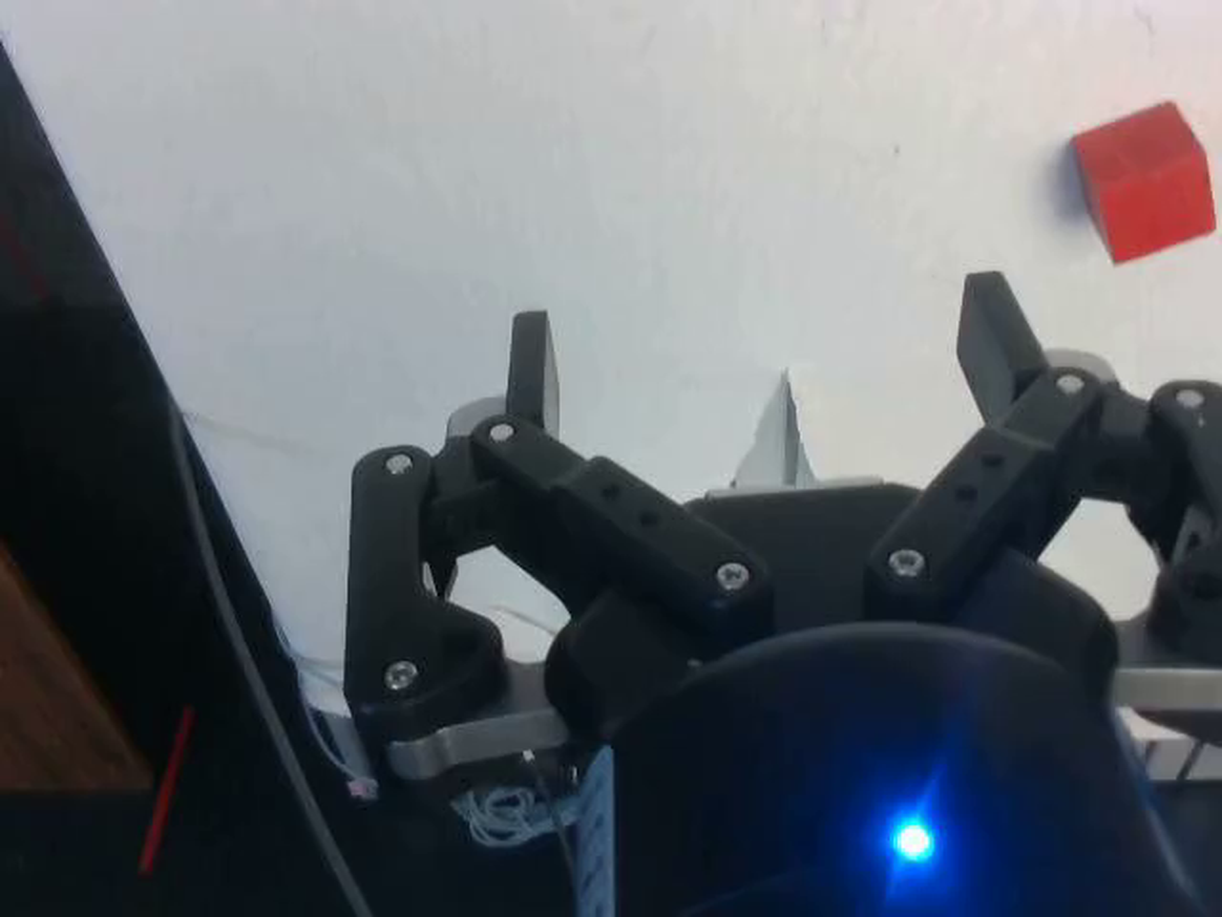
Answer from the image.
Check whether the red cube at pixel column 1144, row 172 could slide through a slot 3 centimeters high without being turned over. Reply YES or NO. NO
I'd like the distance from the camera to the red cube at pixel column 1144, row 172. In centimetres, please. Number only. 54.0
